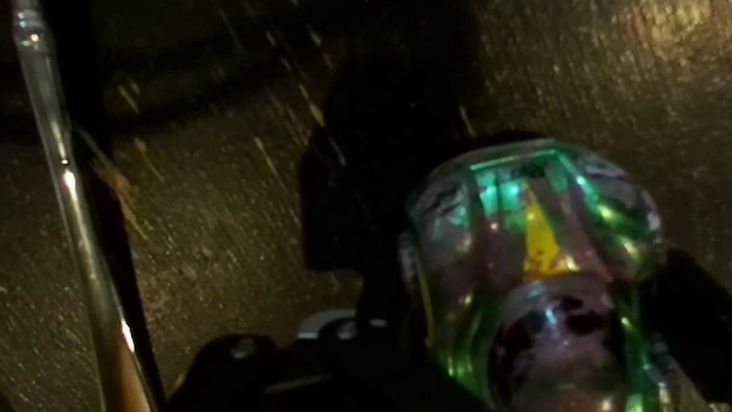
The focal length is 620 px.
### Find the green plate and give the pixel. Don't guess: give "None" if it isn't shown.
None

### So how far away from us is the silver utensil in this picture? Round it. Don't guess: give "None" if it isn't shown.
It's roughly 15 centimetres from the lens.

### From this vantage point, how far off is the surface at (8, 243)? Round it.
About 16 centimetres from the camera.

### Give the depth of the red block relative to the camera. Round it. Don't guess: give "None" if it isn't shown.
None

